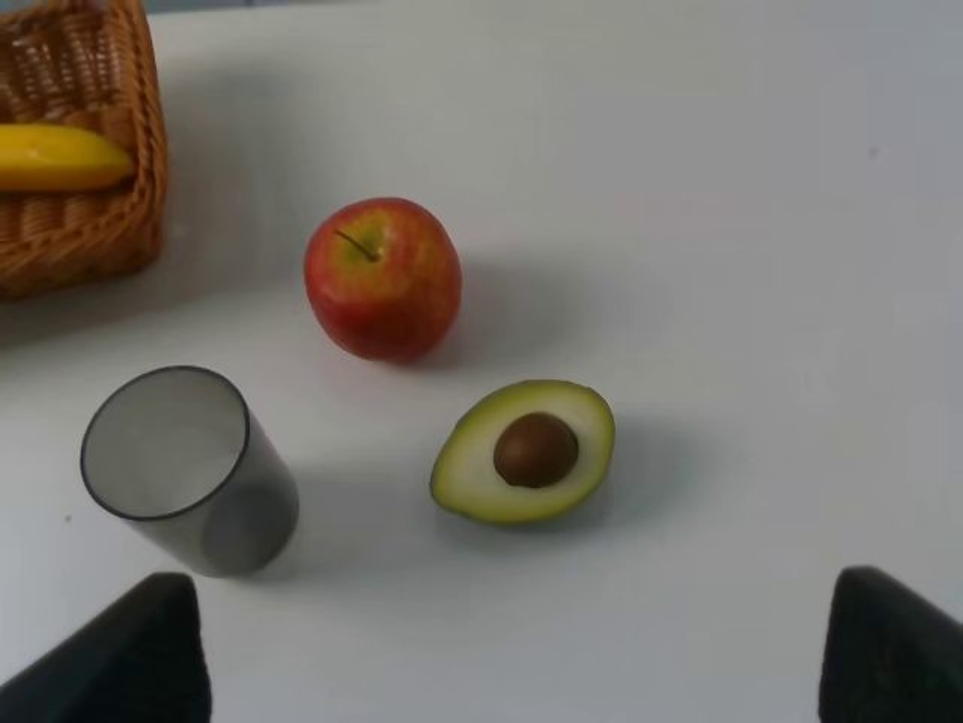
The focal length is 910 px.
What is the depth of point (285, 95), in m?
0.618
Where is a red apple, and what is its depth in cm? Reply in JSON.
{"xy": [382, 279], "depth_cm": 44.6}
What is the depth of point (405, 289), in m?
0.445
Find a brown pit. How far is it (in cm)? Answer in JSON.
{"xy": [525, 452], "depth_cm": 42.0}
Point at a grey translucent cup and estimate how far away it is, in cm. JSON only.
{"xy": [187, 467], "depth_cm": 44.1}
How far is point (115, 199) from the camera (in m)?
0.566
